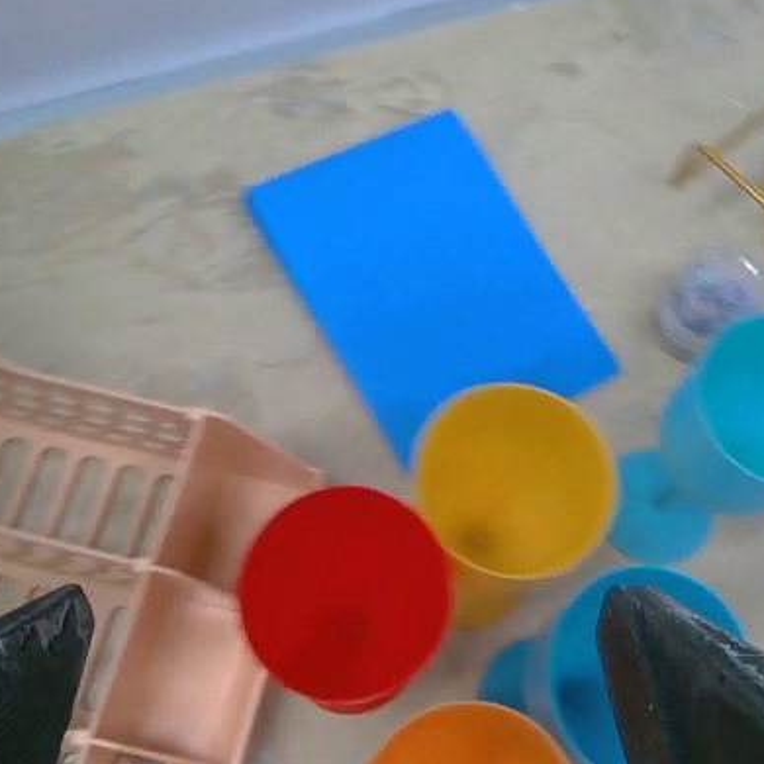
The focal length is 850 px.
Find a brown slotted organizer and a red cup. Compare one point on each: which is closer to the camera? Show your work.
Brown slotted organizer: at (114, 496), depth: about 49.5 cm
Red cup: at (343, 580), depth: about 36.9 cm
Depths: 36.9 < 49.5
Answer: red cup
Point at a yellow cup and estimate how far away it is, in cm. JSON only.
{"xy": [512, 477], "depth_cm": 40.8}
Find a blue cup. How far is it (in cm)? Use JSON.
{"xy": [547, 678], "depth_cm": 31.7}
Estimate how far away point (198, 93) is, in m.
0.604
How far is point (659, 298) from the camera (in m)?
0.572
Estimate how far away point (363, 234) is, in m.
0.556
